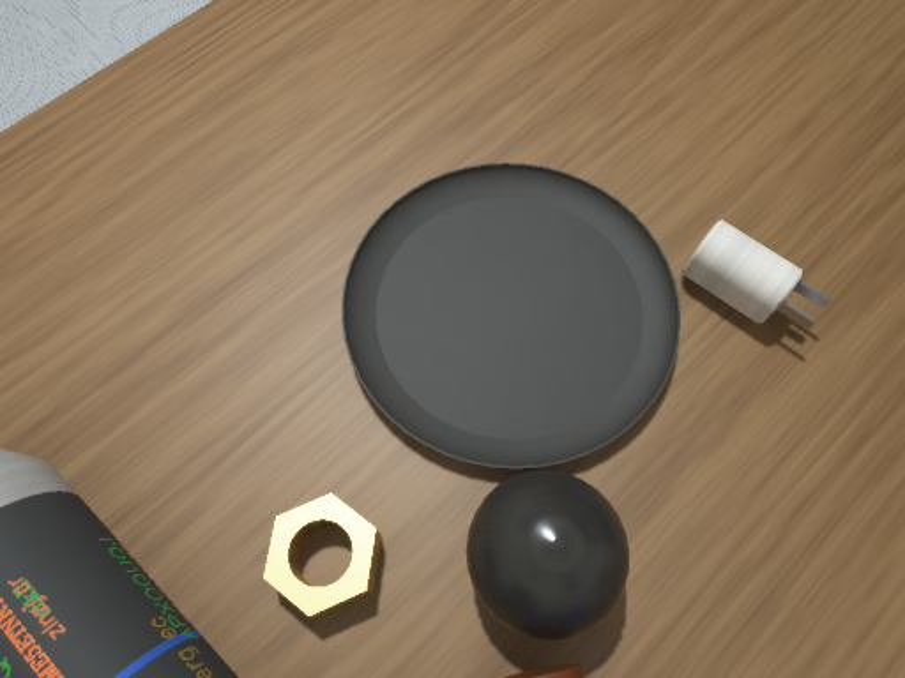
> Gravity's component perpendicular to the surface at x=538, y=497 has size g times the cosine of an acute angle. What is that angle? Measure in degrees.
35
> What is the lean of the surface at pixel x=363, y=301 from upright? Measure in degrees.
68
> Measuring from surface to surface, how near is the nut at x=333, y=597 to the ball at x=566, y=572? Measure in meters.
0.04
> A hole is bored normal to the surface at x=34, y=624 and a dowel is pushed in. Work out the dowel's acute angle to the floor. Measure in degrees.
73
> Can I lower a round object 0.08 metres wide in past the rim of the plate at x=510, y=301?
yes
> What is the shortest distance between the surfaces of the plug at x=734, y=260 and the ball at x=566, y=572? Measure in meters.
0.11
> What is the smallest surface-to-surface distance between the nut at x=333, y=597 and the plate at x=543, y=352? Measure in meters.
0.04
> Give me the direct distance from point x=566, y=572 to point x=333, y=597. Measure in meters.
0.09
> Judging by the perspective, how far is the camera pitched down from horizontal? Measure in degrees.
67
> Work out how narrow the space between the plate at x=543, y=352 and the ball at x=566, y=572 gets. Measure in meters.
0.01
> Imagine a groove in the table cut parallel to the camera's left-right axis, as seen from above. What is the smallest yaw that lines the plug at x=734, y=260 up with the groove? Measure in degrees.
40
